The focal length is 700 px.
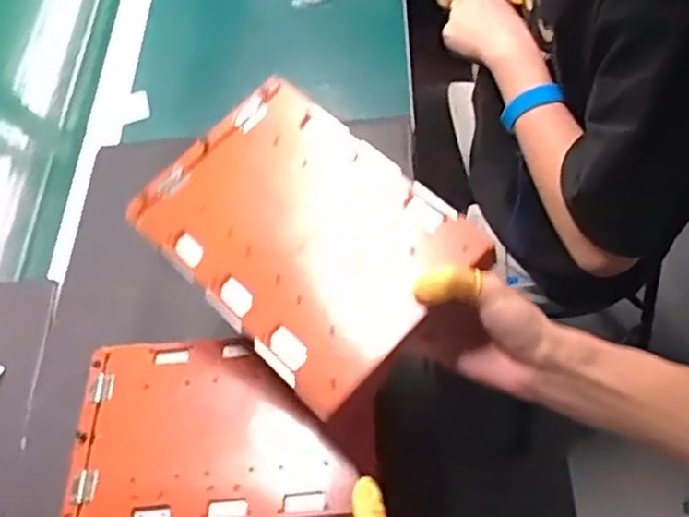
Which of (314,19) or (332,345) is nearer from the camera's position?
(332,345)

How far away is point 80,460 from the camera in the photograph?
1.961ft

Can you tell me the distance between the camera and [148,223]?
57.2cm

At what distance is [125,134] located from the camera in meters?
0.89

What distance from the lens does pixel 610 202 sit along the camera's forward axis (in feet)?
1.94

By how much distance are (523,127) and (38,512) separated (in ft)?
1.80

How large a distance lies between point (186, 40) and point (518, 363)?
26.94 inches

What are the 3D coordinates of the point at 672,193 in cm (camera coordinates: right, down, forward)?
(31.4, -6.2, 64.7)

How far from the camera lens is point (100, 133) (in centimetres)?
91.6

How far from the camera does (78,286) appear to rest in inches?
29.43

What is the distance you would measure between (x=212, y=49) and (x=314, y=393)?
636 millimetres

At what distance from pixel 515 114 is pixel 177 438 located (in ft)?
1.39

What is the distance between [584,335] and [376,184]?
18.9cm

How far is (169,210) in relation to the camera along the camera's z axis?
0.57 metres

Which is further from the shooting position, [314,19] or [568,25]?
[314,19]

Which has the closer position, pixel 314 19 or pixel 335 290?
pixel 335 290

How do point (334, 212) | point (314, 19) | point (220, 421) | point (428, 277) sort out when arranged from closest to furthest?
point (428, 277) < point (334, 212) < point (220, 421) < point (314, 19)

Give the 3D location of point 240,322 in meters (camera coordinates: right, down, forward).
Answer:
(-0.074, 0.046, 0.520)

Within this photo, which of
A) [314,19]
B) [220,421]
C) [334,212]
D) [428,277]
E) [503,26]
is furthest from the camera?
[314,19]

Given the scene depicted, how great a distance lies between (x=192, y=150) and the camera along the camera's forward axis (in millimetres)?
588

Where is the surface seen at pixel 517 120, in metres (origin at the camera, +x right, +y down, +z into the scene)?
(0.164, -0.131, 0.655)

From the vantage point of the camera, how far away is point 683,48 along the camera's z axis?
1.612 feet

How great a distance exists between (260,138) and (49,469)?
0.35 meters
